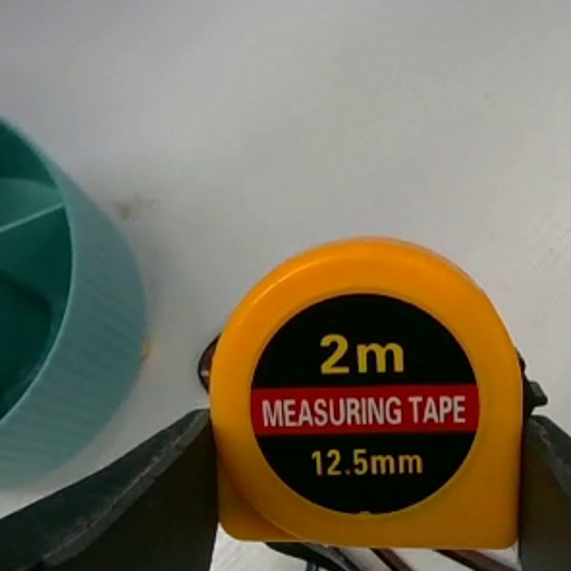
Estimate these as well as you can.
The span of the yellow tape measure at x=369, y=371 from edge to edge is 5.4 cm.
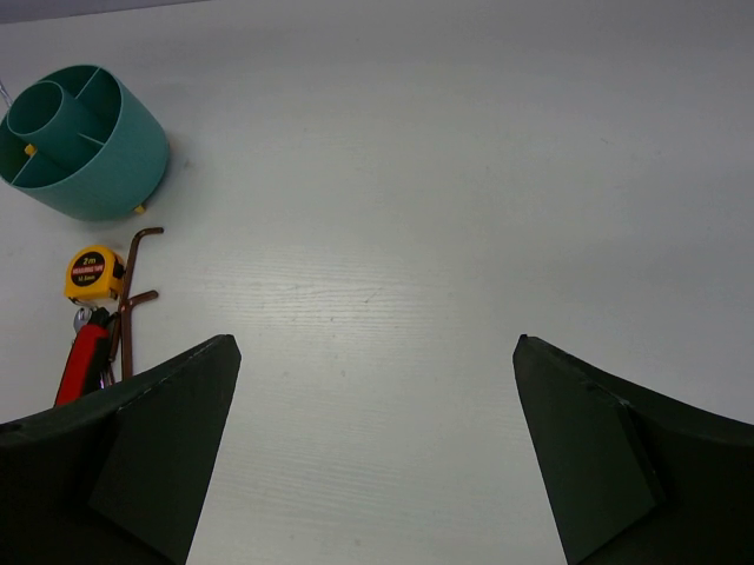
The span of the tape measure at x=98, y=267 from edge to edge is 5.8 cm.
